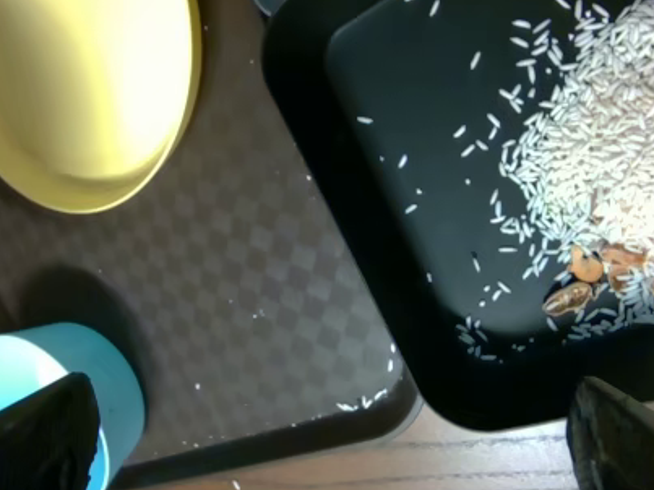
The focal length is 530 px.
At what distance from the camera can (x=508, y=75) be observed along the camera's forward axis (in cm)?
20.7

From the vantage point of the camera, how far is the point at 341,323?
10.63 inches

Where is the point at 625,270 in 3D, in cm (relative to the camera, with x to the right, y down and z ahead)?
(11.9, 1.0, 21.0)

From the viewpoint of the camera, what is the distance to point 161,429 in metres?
0.35

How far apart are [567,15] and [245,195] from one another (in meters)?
0.16

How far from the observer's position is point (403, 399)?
0.27 meters

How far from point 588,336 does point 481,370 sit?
0.05m

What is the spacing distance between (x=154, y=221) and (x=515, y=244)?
194mm

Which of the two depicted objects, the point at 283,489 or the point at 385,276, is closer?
the point at 385,276

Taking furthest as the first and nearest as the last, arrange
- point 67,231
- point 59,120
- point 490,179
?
point 67,231
point 59,120
point 490,179

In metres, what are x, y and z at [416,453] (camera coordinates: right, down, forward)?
(0.047, 0.110, 0.280)

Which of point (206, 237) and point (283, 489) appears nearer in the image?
point (206, 237)

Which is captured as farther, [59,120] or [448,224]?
[59,120]

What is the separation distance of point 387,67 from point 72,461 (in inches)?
7.40

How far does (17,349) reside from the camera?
0.31 metres

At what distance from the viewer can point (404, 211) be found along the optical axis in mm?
241

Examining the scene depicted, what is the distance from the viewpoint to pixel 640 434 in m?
0.08

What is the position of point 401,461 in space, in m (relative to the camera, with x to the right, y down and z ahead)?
(0.040, 0.116, 0.284)

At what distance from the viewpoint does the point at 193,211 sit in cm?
28.8

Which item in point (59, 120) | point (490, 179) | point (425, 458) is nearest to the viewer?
point (490, 179)

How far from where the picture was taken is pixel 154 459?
359 mm

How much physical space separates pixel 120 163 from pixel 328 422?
18.6 cm

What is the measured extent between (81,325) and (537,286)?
28.5 centimetres
